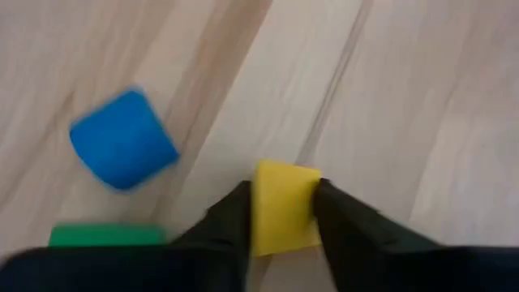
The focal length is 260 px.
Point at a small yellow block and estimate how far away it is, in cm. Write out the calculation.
Location: (285, 232)
Endpoints: (286, 164), (286, 251)
Apparent span = 251 - 164 = 87 px
Physical span: about 2.9 cm
Distance = focal length * physical span / apparent span = 260 * 2.9 / 87 = 8.7 cm
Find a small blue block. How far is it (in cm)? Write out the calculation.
Location: (122, 142)
Endpoints: (87, 165), (158, 120)
Apparent span = sqrt((158 - 87)^2 + (165 - 120)^2) = 84 px
Physical span: about 2.7 cm
Distance = focal length * physical span / apparent span = 260 * 2.7 / 84 = 8.4 cm
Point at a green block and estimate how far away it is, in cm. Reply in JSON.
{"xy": [79, 234], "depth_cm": 8.7}
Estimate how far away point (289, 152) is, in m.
0.100
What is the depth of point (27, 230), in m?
0.098
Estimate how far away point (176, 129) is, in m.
0.104
